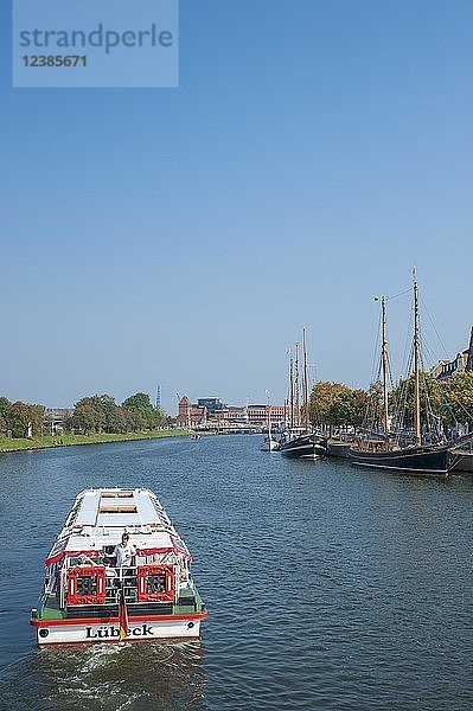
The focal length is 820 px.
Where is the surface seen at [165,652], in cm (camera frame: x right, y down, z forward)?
(-209, 870, 2403)

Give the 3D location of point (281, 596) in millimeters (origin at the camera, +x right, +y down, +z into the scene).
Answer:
(1758, 9417, 32000)

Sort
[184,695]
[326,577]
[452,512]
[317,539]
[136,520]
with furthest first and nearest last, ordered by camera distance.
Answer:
[452,512] > [317,539] > [326,577] > [136,520] > [184,695]

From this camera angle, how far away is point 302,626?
92.7 ft

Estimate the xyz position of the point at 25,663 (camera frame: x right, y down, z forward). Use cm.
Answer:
(-623, 908, 2419)

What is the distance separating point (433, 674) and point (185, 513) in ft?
113

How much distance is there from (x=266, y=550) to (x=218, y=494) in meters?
28.4

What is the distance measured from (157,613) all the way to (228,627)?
4.36 m

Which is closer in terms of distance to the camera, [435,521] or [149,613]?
[149,613]

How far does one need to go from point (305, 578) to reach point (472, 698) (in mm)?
13683

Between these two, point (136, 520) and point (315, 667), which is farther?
point (136, 520)

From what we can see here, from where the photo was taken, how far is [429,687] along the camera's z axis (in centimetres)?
2250

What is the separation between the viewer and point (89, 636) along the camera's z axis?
79.4ft

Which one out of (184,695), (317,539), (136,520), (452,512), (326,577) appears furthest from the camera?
(452,512)

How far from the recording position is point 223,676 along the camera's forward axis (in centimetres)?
2334

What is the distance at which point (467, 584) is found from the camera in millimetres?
33938

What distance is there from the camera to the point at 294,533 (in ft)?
154

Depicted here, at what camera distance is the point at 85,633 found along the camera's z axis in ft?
79.3

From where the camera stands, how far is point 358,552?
40.8 m

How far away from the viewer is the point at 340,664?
80.4ft

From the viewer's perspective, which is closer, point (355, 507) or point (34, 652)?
point (34, 652)

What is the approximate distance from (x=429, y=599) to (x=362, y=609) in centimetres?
324

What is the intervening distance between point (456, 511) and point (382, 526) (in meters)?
8.11
